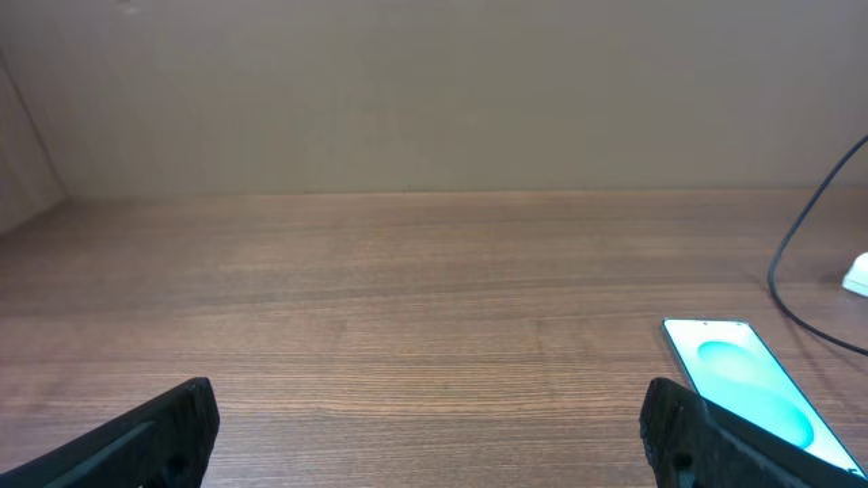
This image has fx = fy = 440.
The gripper's remaining advance to be level with the phone at (737,374) is 17 cm.
In the photo, the phone at (737,374) is found to the right of the gripper.
